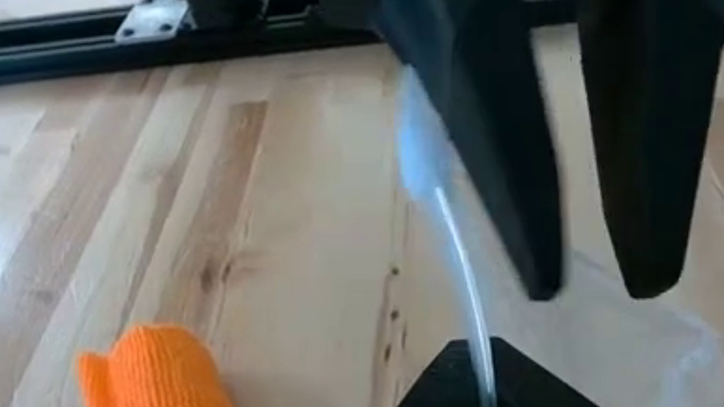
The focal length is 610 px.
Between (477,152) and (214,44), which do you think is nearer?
(477,152)

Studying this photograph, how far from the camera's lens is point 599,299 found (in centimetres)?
27.3

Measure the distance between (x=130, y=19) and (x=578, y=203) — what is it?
39.1cm

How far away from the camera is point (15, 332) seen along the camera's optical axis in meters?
0.323

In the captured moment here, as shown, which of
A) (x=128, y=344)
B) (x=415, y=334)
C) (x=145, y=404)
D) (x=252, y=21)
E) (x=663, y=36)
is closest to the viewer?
(x=663, y=36)

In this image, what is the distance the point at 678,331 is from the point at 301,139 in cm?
25.3

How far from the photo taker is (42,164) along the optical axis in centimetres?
43.3

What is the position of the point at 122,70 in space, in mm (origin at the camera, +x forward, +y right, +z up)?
(511, -189, 104)

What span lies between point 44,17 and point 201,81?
0.623 ft

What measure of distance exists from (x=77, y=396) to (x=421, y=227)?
0.610 feet

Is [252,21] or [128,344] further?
[252,21]

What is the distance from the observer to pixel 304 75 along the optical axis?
0.461 m

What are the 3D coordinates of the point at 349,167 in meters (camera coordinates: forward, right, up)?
(0.375, -0.006, 0.021)

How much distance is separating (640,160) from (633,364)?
0.632ft

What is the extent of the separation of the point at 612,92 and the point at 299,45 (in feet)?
1.359

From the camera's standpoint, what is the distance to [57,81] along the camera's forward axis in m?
0.516

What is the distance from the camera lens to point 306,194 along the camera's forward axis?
36.4 centimetres

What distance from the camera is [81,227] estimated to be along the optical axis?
0.375 meters

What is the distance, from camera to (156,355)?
0.793ft

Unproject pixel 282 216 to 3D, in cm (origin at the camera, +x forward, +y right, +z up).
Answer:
(35.3, -4.5, -0.8)

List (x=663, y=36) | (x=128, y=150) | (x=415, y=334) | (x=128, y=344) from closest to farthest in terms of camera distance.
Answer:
1. (x=663, y=36)
2. (x=128, y=344)
3. (x=415, y=334)
4. (x=128, y=150)

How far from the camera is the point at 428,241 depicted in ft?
1.046

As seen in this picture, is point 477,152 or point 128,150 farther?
point 128,150
